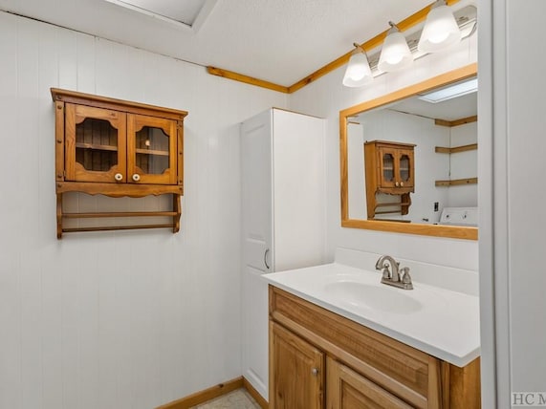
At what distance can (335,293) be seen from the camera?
1.54 m

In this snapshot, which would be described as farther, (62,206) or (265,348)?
(265,348)

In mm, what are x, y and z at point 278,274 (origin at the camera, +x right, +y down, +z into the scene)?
(32, 405, 1657)

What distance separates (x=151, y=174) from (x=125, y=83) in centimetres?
61

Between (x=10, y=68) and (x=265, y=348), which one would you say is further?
(x=265, y=348)

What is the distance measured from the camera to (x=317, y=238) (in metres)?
2.04

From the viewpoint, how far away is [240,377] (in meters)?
2.17

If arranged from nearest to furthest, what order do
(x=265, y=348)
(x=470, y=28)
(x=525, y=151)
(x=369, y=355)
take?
(x=525, y=151) → (x=369, y=355) → (x=470, y=28) → (x=265, y=348)

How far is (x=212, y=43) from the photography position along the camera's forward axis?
1777mm

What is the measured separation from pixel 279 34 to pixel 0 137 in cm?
160

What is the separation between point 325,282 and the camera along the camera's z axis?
5.02 feet

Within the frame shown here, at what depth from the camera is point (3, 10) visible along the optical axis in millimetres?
1455

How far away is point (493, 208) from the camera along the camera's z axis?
44 cm

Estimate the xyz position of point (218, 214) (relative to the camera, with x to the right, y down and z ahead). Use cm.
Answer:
(-41, 7, 213)

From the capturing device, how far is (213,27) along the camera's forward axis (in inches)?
63.5

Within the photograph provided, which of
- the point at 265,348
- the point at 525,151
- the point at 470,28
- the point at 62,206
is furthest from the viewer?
the point at 265,348

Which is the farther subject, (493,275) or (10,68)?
(10,68)

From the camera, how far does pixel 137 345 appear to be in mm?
1805

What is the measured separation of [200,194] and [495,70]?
1.83m

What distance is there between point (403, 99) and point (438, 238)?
2.52ft

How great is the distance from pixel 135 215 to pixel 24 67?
0.96 meters

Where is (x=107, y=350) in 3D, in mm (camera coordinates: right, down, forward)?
(-999, 880, 1715)

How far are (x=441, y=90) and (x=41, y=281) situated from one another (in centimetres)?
232
